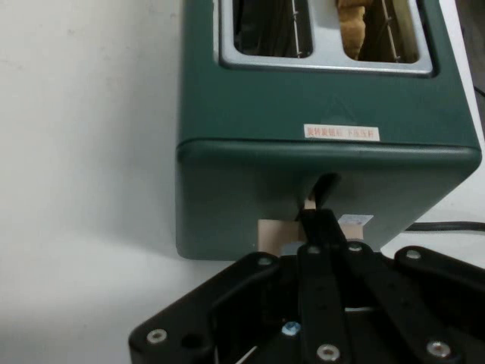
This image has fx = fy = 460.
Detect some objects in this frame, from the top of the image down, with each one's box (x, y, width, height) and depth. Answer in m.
1. green toaster: [176, 0, 305, 260], 0.182 m
2. bread slice: [339, 6, 27, 53], 0.212 m
3. black power cord: [406, 221, 79, 11], 0.338 m

